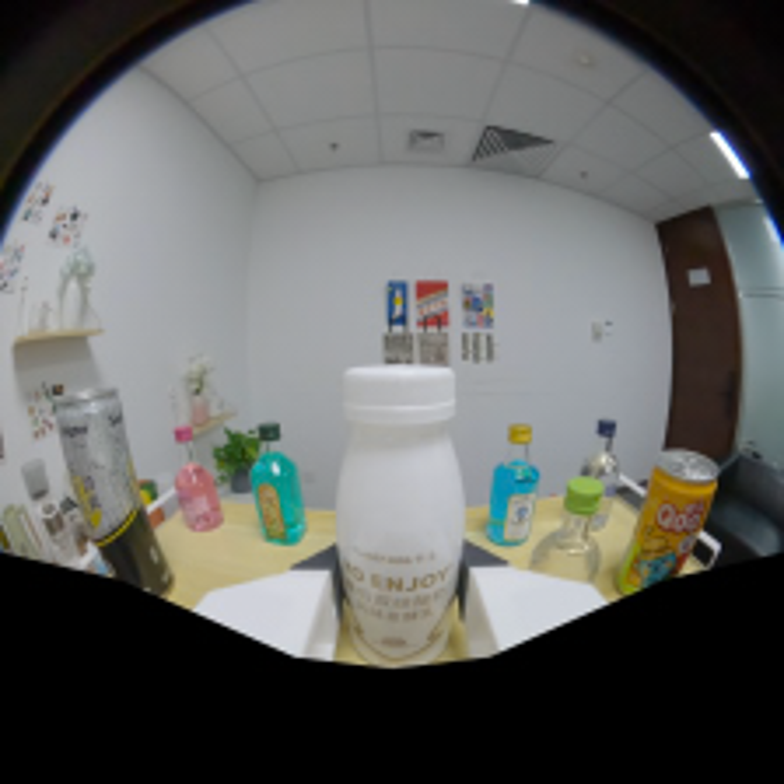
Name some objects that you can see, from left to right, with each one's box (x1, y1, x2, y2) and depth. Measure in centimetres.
pink bottle: [175, 427, 224, 532], 22.0 cm
green potted plant: [214, 427, 259, 494], 123.1 cm
teal green bottle: [252, 424, 304, 546], 21.5 cm
blue liquor bottle: [486, 424, 539, 546], 20.6 cm
clear bottle green cap: [564, 476, 606, 514], 10.7 cm
clear bottle dark cap: [598, 420, 616, 438], 20.8 cm

